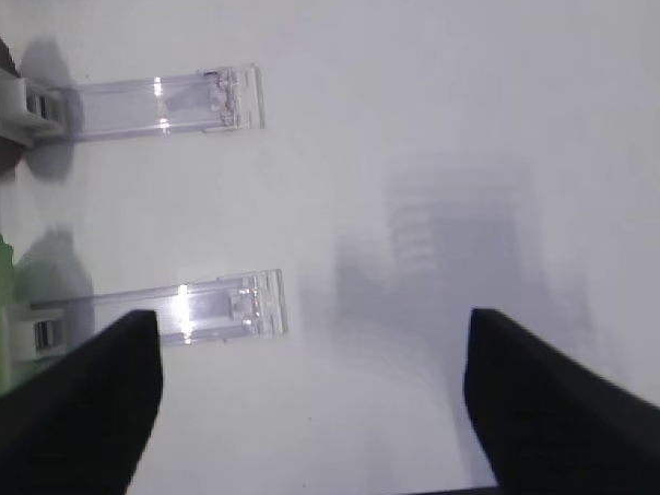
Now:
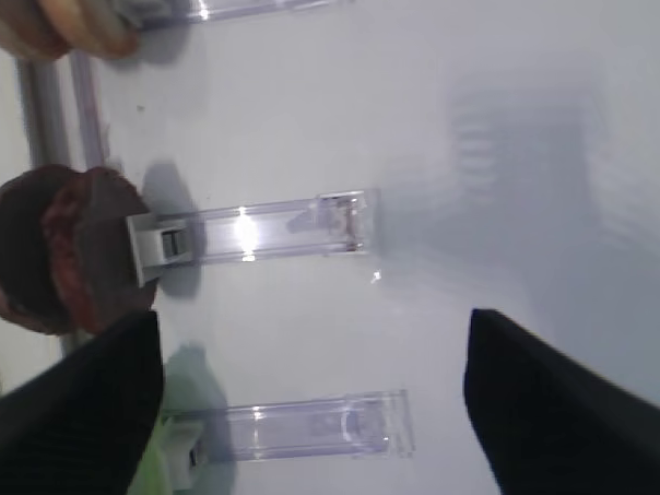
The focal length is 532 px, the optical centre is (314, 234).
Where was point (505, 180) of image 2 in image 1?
[373, 64]
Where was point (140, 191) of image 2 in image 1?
[16, 63]
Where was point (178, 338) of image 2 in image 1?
[44, 221]
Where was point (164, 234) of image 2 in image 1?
[31, 91]
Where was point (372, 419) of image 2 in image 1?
[245, 300]
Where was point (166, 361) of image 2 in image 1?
[29, 246]
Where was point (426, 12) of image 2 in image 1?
out of view
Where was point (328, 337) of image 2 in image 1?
[203, 216]
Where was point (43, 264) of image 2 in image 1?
out of view
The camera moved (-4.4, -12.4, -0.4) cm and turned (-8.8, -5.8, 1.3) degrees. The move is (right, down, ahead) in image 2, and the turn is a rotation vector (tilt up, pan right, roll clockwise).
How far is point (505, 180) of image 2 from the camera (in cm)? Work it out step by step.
In image 1: (373, 64)
Lens distortion: small
Without the rotation = (373, 64) rotated by (8.8, 5.8, -1.3) degrees = (429, -37)
Disparity in y = -37 - 180 = -217 px
Pixels from centre = -37 - 234 = -271 px
Depth = (focal length · move down - pixels from centre · move ahead) / disparity = (532 · (-12.4) - (-271) · (-0.4)) / (-217) = (-6596.8 - 108.4) / (-217) = -6705.2 / (-217) = 30.9 cm
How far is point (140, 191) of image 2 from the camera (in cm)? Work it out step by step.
In image 1: (16, 63)
Lens distortion: small
Without the rotation = (16, 63) rotated by (8.8, 5.8, -1.3) degrees = (63, -14)
Disparity in y = -14 - 191 = -205 px
Pixels from centre = -14 - 234 = -248 px
Depth = (focal length · move down - pixels from centre · move ahead) / disparity = (532 · (-12.4) - (-248) · (-0.4)) / (-205) = (-6596.8 - 99.2) / (-205) = -6696 / (-205) = 32.7 cm
